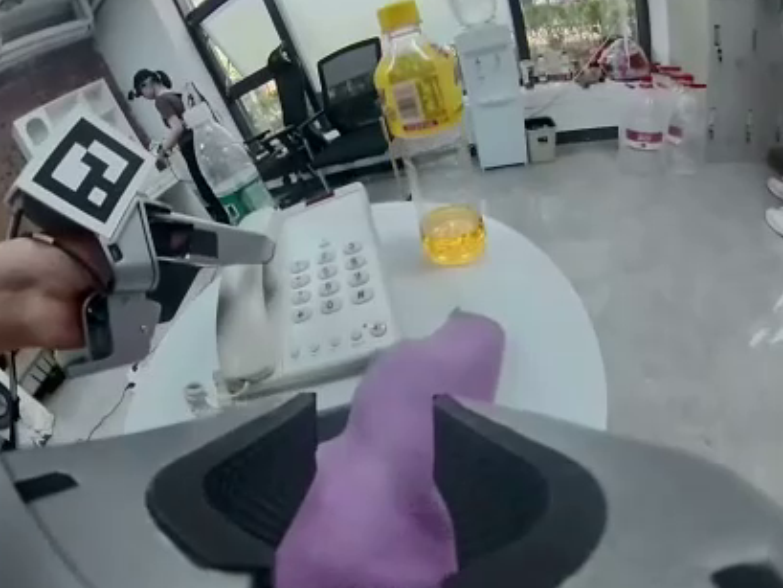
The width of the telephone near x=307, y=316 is 16 centimetres.
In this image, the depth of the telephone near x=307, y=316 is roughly 25 centimetres.
